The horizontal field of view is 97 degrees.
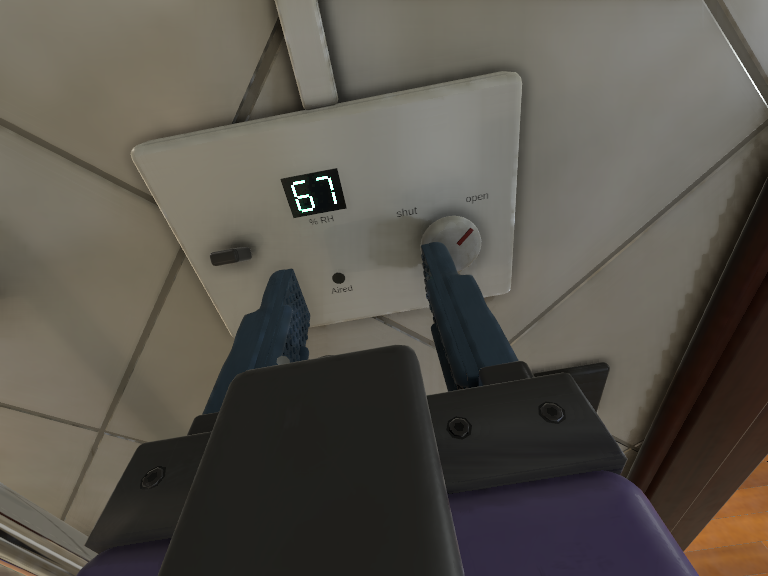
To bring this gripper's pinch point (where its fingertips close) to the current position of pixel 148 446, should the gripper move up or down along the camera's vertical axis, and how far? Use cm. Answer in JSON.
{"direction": "down", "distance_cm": 3.7}

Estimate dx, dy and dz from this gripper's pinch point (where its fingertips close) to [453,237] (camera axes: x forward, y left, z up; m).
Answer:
(0.006, -0.043, 0.021)

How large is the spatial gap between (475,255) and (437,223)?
2.6 cm

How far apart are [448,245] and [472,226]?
0.01 meters

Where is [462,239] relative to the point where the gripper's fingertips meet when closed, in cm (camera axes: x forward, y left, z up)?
(0.6, -4.7, 2.0)

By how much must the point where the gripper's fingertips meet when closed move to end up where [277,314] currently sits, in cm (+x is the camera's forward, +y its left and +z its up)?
(-3.4, 2.9, -1.2)

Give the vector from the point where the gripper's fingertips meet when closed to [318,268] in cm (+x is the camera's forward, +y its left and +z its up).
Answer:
(3.4, 2.7, 0.8)

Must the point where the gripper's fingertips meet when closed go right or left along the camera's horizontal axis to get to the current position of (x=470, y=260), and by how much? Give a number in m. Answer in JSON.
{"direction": "right", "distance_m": 0.053}

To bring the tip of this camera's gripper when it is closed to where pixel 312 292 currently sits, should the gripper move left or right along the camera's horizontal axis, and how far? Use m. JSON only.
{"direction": "left", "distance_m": 0.032}

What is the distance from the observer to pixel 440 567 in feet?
0.10

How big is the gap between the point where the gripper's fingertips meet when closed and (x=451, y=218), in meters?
0.05

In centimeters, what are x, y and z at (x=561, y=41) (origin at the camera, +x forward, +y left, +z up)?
(15.8, -8.2, 11.4)

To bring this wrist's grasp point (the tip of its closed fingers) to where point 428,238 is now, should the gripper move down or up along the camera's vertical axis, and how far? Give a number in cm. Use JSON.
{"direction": "up", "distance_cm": 2.1}

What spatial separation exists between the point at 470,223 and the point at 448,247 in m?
0.01

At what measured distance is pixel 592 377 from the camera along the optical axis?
0.921ft

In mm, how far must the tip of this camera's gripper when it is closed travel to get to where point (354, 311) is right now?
57

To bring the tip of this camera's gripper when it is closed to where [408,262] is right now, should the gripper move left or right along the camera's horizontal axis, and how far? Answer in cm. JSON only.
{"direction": "right", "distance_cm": 2.4}

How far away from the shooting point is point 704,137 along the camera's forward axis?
0.613 feet

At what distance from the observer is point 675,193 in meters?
0.20

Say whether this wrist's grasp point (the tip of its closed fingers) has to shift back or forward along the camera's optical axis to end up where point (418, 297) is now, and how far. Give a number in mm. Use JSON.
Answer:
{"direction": "forward", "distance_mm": 50}
